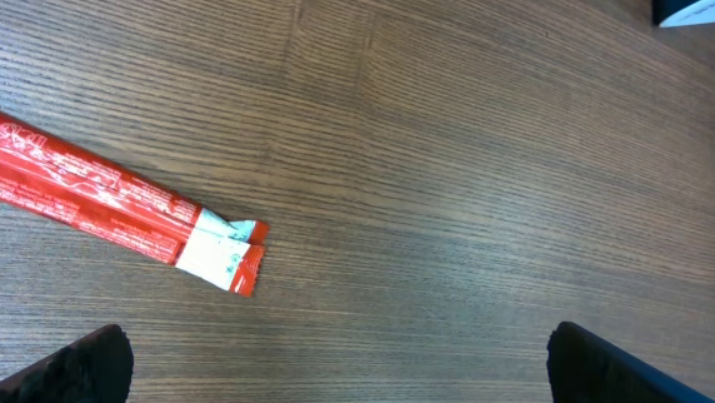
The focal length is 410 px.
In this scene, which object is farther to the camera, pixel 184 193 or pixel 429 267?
pixel 429 267

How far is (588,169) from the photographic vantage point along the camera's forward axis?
0.261 metres

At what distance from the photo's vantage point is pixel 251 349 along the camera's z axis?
186 mm

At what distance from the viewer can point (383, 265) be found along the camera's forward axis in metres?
0.209

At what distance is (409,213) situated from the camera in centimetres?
21.3

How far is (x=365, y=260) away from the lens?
20.5 cm

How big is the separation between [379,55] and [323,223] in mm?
87

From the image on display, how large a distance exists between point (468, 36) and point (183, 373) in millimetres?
219

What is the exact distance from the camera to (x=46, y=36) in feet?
0.489

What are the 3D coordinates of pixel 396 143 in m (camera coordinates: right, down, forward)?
(0.020, -0.030, 0.208)

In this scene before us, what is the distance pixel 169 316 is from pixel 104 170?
0.066m

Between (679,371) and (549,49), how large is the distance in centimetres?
26.2

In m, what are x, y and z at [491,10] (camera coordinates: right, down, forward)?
(0.074, -0.105, 0.226)

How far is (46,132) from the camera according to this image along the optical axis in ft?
0.493

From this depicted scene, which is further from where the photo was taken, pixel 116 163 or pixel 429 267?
pixel 429 267

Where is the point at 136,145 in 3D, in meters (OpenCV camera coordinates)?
(-0.091, -0.023, 0.163)

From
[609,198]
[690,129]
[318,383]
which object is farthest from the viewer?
[690,129]

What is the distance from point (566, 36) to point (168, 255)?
252 mm

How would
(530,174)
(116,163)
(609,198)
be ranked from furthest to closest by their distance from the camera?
(609,198) > (530,174) > (116,163)

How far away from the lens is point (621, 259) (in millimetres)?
278

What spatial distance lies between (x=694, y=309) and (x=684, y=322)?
0.045 ft

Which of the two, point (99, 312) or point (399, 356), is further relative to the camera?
point (399, 356)

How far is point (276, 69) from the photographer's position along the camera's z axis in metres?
0.183
